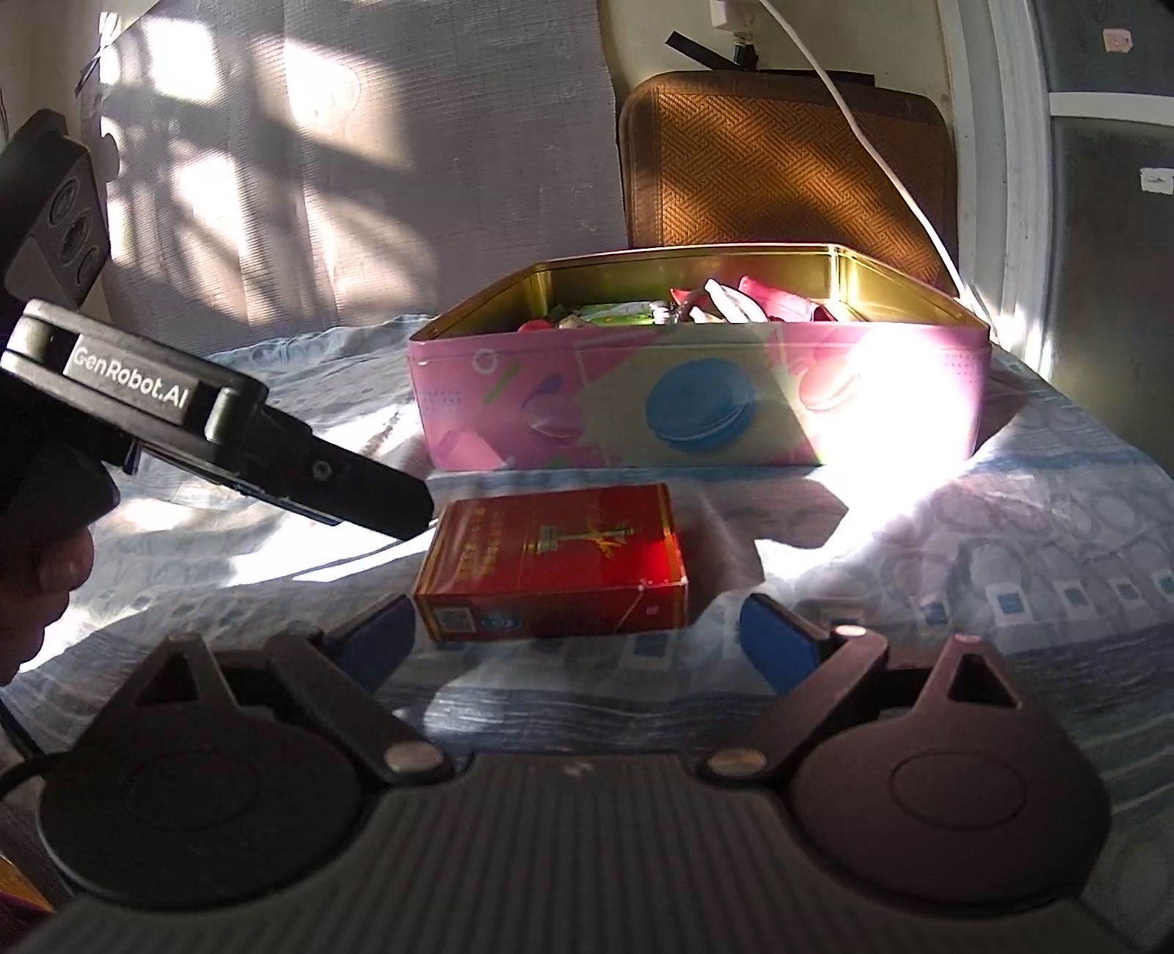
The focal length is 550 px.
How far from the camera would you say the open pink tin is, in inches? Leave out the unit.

10

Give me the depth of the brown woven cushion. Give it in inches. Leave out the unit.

18

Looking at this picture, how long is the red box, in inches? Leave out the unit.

3

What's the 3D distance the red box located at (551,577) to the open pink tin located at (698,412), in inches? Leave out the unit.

4

